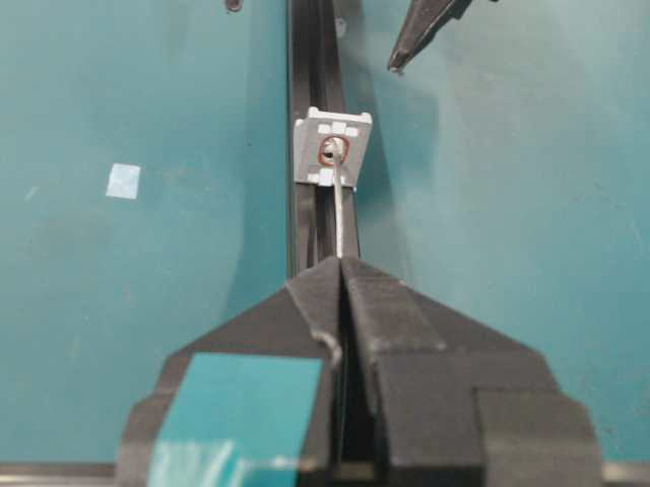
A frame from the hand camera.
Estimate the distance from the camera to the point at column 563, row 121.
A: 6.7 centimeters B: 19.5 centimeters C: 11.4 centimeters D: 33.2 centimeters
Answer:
D
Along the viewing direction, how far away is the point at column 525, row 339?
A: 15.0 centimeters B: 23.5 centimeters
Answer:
B
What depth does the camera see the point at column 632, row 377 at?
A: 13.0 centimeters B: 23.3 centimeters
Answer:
B
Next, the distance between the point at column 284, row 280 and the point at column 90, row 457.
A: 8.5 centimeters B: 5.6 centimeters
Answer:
A
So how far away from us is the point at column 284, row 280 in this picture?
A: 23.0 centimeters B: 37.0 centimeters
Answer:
A
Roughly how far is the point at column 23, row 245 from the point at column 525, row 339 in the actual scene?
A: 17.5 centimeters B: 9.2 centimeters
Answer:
A
